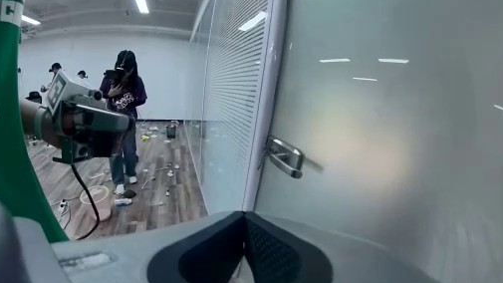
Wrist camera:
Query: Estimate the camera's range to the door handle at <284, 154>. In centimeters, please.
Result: 44.5 centimeters
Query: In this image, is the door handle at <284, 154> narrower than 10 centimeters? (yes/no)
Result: yes
